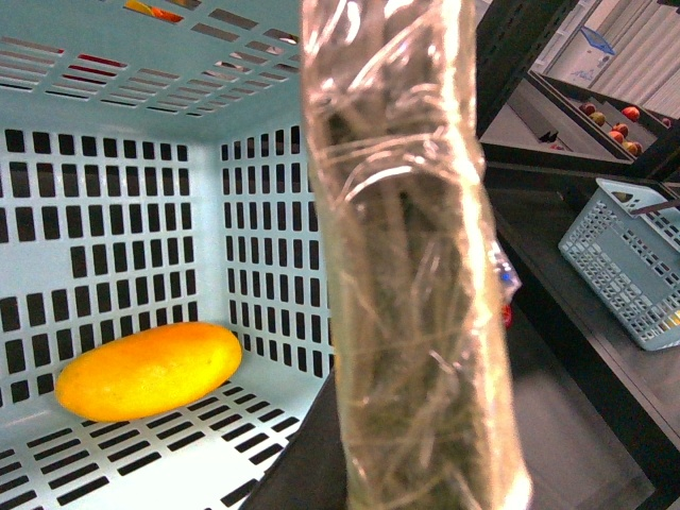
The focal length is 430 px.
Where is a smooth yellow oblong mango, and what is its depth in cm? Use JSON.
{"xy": [154, 371], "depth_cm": 27.7}
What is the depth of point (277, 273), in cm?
30.9
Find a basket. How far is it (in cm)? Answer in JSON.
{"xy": [156, 199], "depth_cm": 31.5}
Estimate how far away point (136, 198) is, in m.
0.30
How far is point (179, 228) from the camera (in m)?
0.33
